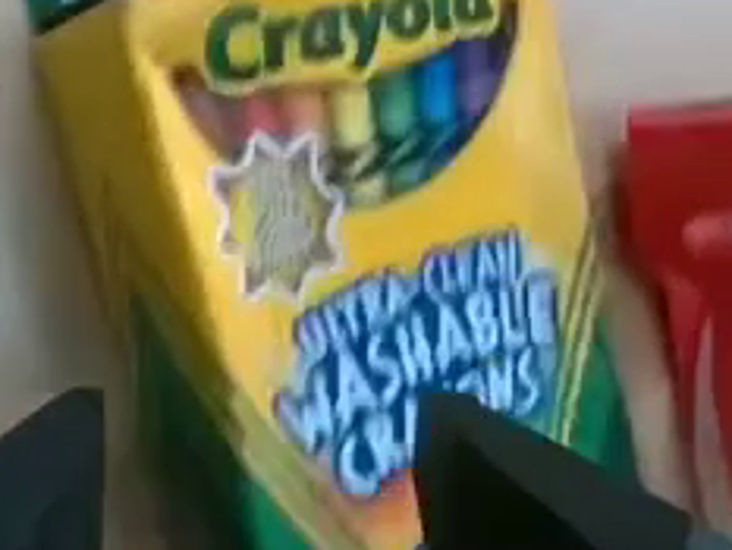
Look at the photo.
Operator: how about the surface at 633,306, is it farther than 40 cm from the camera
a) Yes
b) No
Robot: b) No
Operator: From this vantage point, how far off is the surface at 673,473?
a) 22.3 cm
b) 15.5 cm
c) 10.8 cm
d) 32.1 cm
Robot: a) 22.3 cm
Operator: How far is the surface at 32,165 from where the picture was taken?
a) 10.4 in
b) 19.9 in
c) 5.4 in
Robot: c) 5.4 in
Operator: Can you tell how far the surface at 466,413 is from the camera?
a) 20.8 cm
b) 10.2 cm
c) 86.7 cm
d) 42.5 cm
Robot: b) 10.2 cm
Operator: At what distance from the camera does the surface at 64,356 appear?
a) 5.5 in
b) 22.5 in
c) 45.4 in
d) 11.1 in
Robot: a) 5.5 in
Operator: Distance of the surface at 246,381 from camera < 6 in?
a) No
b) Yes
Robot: b) Yes
